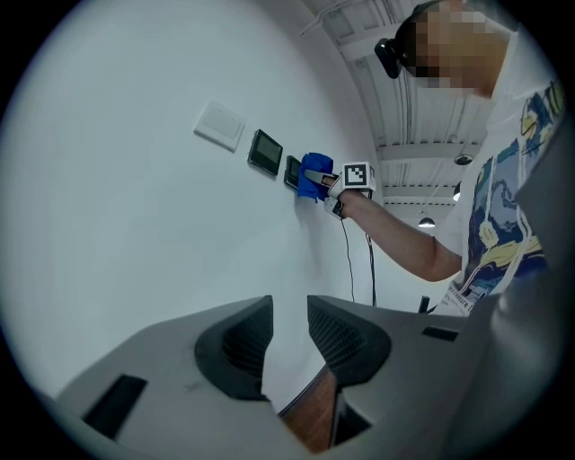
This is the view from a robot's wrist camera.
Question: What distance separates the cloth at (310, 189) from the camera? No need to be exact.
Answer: 382 millimetres

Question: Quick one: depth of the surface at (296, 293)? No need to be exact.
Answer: 410 millimetres

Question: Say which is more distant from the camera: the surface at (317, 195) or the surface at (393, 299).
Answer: the surface at (393, 299)

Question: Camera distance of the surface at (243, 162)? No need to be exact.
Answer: 266 millimetres

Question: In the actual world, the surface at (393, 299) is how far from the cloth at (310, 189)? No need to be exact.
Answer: 1869 millimetres

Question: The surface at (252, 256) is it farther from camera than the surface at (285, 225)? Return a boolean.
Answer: false

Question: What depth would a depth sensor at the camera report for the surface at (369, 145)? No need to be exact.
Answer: 1512 millimetres

